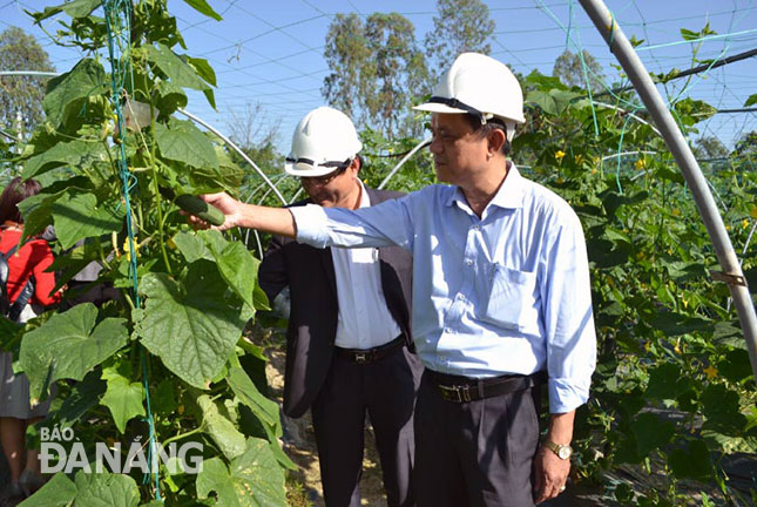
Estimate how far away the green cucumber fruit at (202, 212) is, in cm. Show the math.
Edges: (176, 198), (224, 220)
Physical span: about 11.7 cm
Span in pixels = sqrt((224 - 176)^2 + (220 - 198)^2) = 53 px
Focal length: about 680 px
Depth = focal length * physical span / span in pixels = 680 * 11.7 / 53 = 150.1 cm
